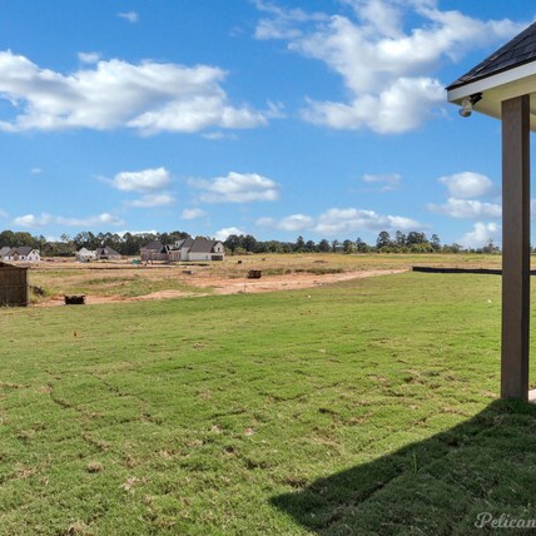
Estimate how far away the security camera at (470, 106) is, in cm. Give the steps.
Edges: (480, 92), (464, 117)
Actual size ~ 32.2 cm
Size in pixels = sqrt((480 - 464)**2 + (117 - 92)**2) = 30 px
Focal length ~ 460 px
Depth = focal length * actual size / size in pixels = 460 * 32.2 / 30 = 493.7 cm
